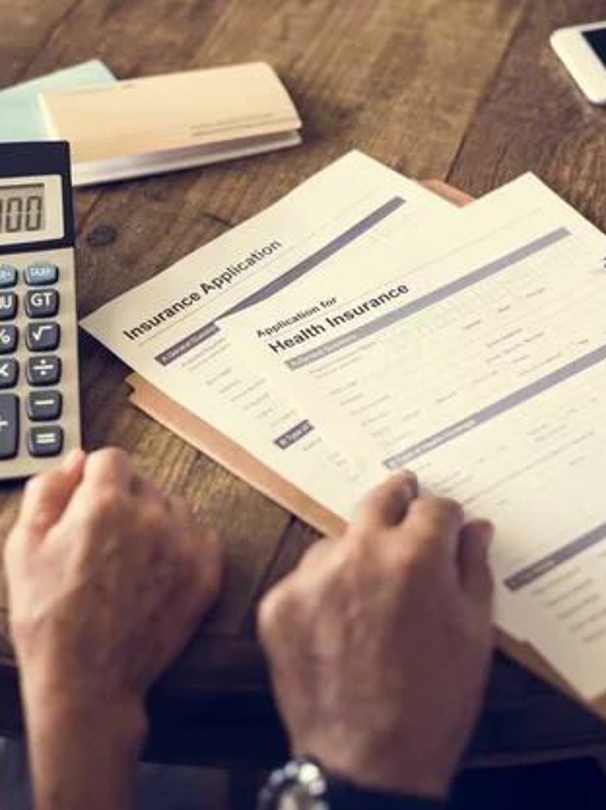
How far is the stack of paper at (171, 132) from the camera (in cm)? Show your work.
Edge pixels: (50, 135), (289, 93)
Physical size ≈ 16.2 cm
Size in pixels = √((289 - 50)² + (135 - 93)²) = 243 px
Focal length ≈ 1310 px
Depth = focal length · physical size / size in pixels = 1310 · 16.2 / 243 = 87.3 cm
